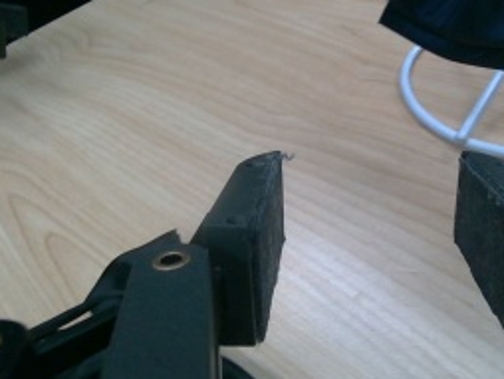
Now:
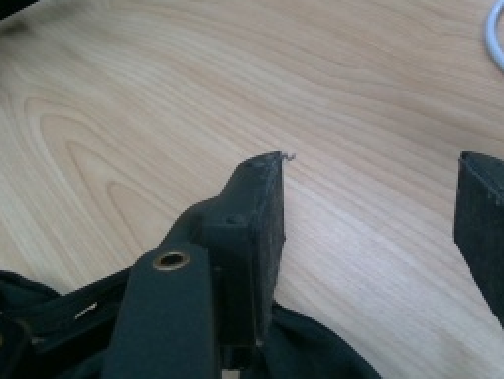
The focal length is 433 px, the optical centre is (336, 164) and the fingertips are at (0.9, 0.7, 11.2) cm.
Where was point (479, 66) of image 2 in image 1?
[393, 110]
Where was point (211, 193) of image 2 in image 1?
[143, 240]
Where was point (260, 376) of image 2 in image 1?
out of view
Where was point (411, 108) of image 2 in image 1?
[331, 151]
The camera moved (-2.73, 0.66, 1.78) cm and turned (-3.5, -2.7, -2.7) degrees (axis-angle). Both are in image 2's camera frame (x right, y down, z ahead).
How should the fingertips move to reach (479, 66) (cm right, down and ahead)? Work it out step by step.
In image 1: (393, 110)
Lens distortion: small
With the camera's turn undone = (393, 110) rotated by (3.5, 2.7, 2.7) degrees = (418, 86)
Shift in x = 418 - 479 = -61 px
Pixels from centre = 418 - 336 = 82 px
Depth = (focal length * move right - pixels from centre * move ahead) / shift = (433 * (-2.73) - 82 * 1.78) / (-61) = (-1182.09 - 145.96) / (-61) = -1328.05 / (-61) = 21.8 cm
Right of the camera = (x - centre x) * depth / focal length = (479 - 336) * 21.8 / 433 = 7.2 cm
Down from the camera = (y - centre y) * depth / focal length = (66 - 164) * 21.8 / 433 = -4.9 cm
Offset = (right, down, depth) - fingertips = (7.2, -4.9, 21.8) - (0.9, 0.7, 11.2) = (6.3, -5.6, 10.6) cm
If I closed now, would that point be between the fingertips? no
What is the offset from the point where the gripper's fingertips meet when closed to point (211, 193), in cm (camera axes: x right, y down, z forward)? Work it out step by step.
In image 1: (143, 240)
Lens distortion: small
With the camera's turn undone = (143, 240) rotated by (3.5, 2.7, 2.7) degrees = (166, 203)
Shift in x = 166 - 211 = -45 px
Pixels from centre = 166 - 336 = -170 px
Depth = (focal length * move right - pixels from centre * move ahead) / shift = (433 * (-2.73) - (-170) * 1.78) / (-45) = (-1182.09 - (-302.6)) / (-45) = -879.49 / (-45) = 19.5 cm
Right of the camera = (x - centre x) * depth / focal length = (211 - 336) * 19.5 / 433 = -5.6 cm
Down from the camera = (y - centre y) * depth / focal length = (193 - 164) * 19.5 / 433 = 1.3 cm
Offset = (right, down, depth) - fingertips = (-5.6, 1.3, 19.5) - (0.9, 0.7, 11.2) = (-6.5, 0.6, 8.3) cm
If I closed now, would that point be between the fingertips? no
